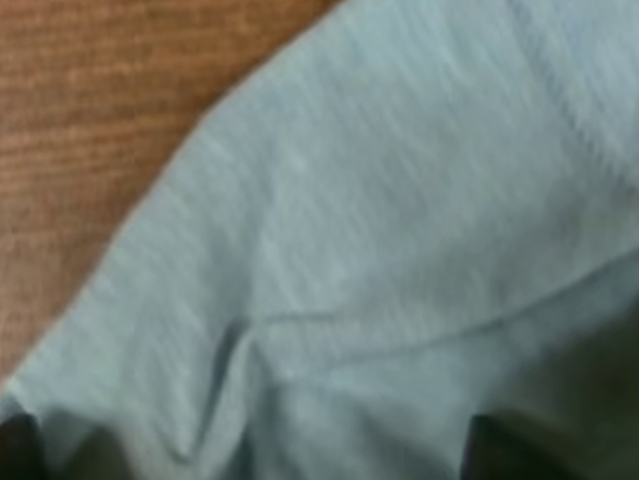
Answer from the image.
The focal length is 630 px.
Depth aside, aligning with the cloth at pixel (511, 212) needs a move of 4.5 cm right and 2.7 cm up.
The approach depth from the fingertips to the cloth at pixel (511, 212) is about 2.8 cm.
